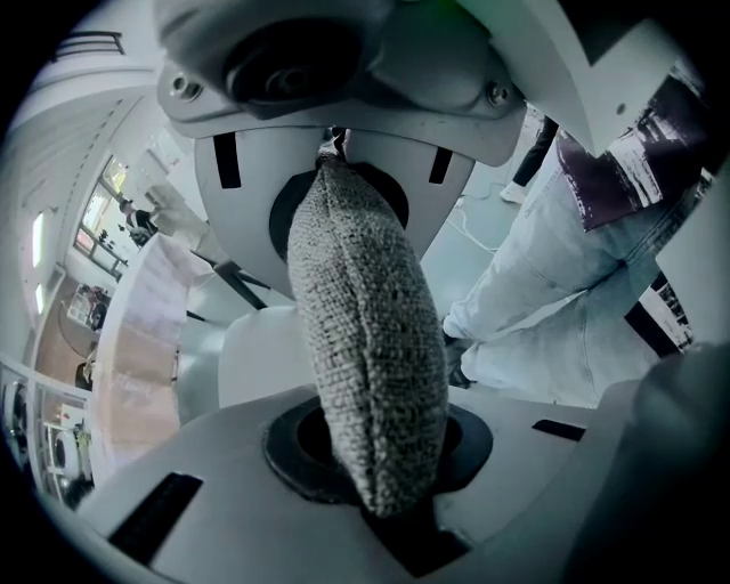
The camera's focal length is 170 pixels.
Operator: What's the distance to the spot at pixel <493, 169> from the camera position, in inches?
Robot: Approximately 51.0 in.
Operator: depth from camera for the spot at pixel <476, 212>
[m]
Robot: Approximately 1.073 m.
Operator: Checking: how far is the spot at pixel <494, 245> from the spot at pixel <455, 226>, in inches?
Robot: Approximately 11.1 in.
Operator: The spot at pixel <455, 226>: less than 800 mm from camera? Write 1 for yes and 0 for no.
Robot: 0
